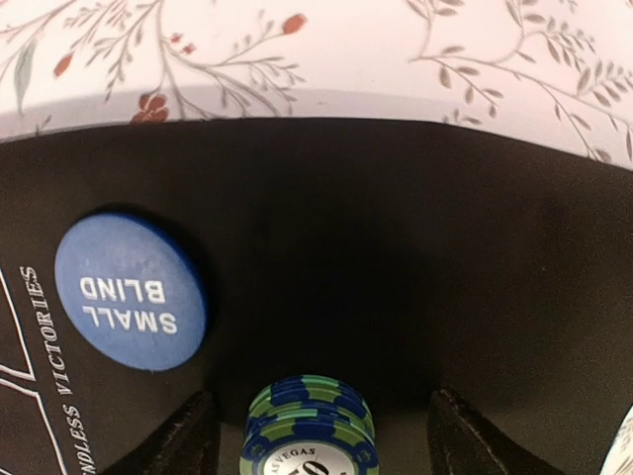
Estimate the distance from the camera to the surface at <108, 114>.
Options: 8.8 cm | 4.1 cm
8.8 cm
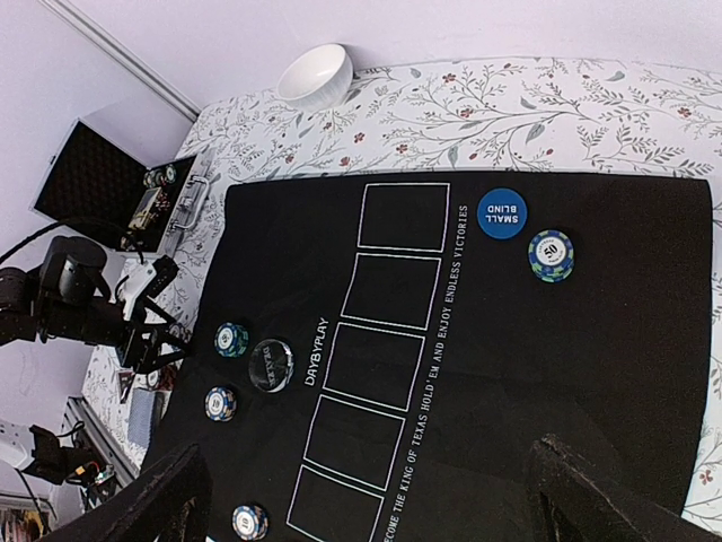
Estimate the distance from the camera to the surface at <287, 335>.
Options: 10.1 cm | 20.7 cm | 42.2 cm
42.2 cm
